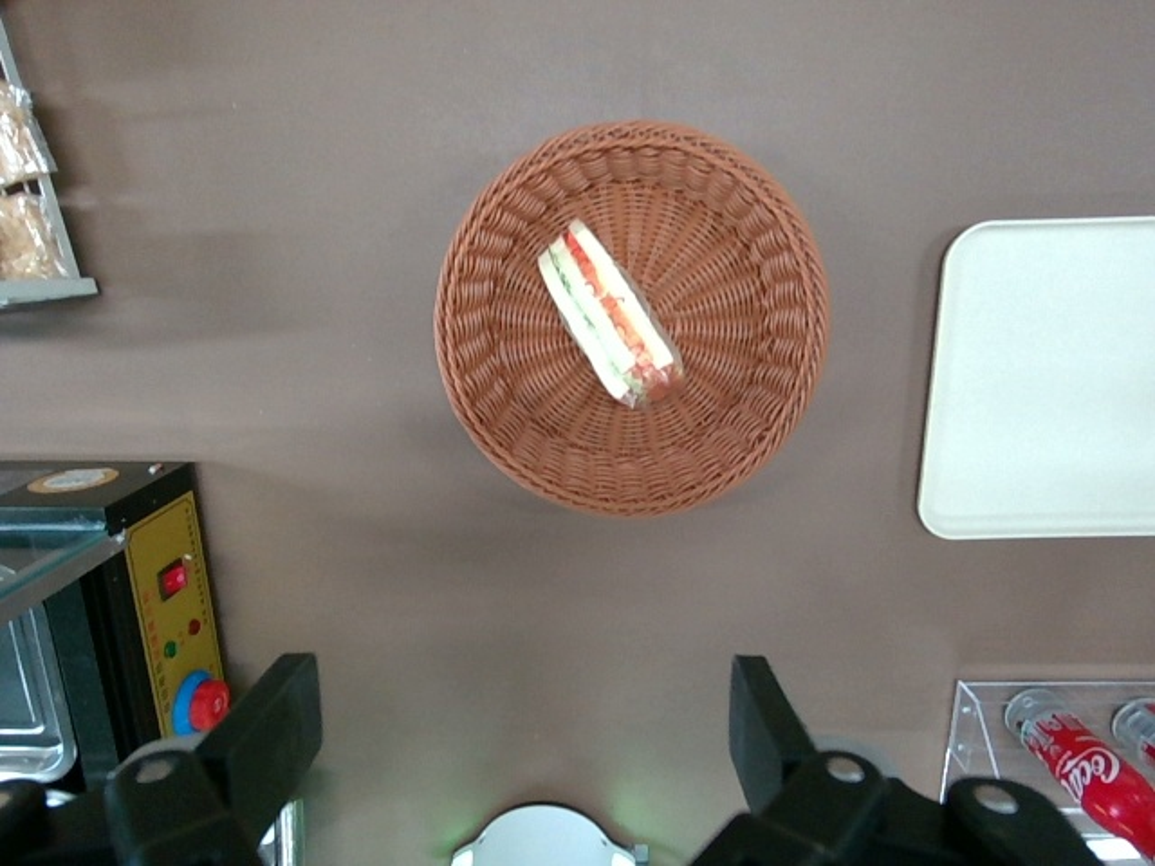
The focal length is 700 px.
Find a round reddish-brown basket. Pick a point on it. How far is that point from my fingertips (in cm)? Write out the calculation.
Where the fingertips would meet: pixel (530, 666), depth ≈ 16.3 cm
Round reddish-brown basket: pixel (506, 379), depth ≈ 57.9 cm
Ahead = object depth − fingertip depth = 57.9 − 16.3 = 41.6 cm
Right of the fingertips ≈ -5.1 cm
Down from the fingertips ≈ -10.4 cm
Total distance = √(ahead² + right² + down²) = √(41.6² + (-5.1)² + (-10.4)²) = 43.2 cm
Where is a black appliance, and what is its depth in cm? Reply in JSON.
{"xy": [145, 596], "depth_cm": 54.3}
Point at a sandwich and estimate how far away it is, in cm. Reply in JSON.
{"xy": [610, 311], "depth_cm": 48.0}
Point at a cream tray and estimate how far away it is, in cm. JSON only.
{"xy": [1047, 379], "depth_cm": 57.6}
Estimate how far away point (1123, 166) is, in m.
0.532
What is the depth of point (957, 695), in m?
0.659
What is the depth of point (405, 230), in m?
0.560
